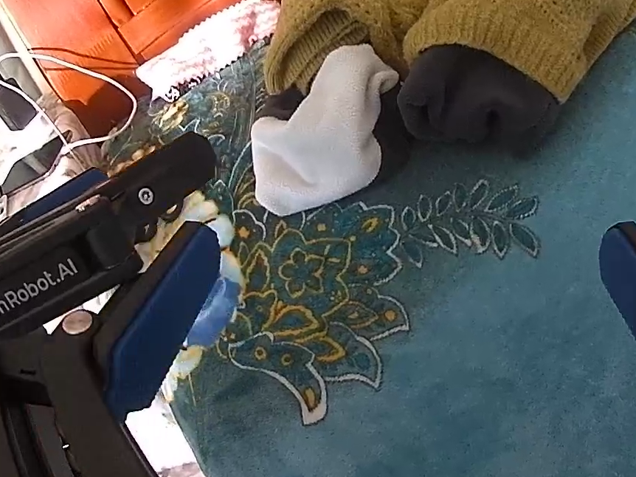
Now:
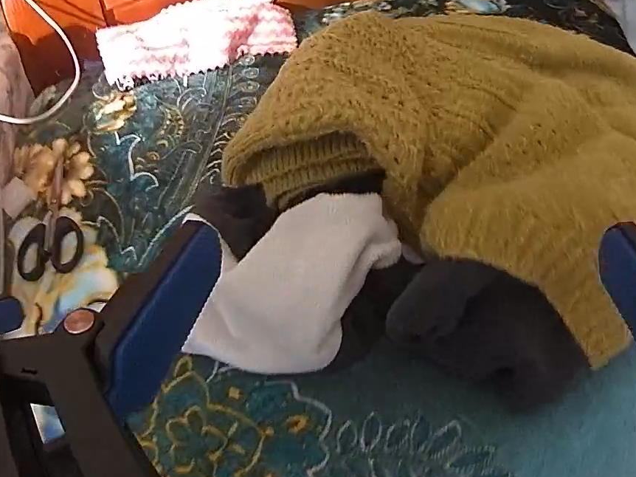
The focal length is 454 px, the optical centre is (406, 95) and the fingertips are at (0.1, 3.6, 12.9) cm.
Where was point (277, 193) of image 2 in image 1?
[307, 82]
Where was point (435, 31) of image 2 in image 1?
out of view
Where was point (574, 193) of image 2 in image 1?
out of view
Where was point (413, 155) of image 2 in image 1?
[379, 8]
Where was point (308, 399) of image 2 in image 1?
[373, 206]
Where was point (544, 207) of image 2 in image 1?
[468, 1]
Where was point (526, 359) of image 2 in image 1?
[503, 103]
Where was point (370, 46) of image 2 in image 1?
out of view
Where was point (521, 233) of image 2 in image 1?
[457, 17]
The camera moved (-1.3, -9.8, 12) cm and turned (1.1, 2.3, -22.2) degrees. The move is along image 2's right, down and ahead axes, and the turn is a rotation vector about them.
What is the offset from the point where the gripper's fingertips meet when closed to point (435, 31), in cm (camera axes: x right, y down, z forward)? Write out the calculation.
In image 1: out of view, so can't triangulate
Estimated depth ~ 33.7 cm
Right of the camera = (x - centre x) * depth / focal length = (435 - 406) * 33.7 / 454 = 2.2 cm
Down from the camera = (y - centre y) * depth / focal length = (31 - 95) * 33.7 / 454 = -4.8 cm
Offset = (right, down, depth) - fingertips = (2.2, -4.8, 33.7) - (0.1, 3.6, 12.9) = (2.1, -8.4, 20.8) cm
Is that point where the fingertips would close? no
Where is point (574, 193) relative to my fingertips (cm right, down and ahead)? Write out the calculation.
In image 1: out of view, so can't triangulate
Estimated depth ~ 21.6 cm
Right of the camera ~ 8.5 cm
Down from the camera ~ 5.0 cm
Offset = (right, down, depth) - fingertips = (8.5, 5.0, 21.6) - (0.1, 3.6, 12.9) = (8.4, 1.4, 8.7) cm
Is that point where the fingertips would close? no
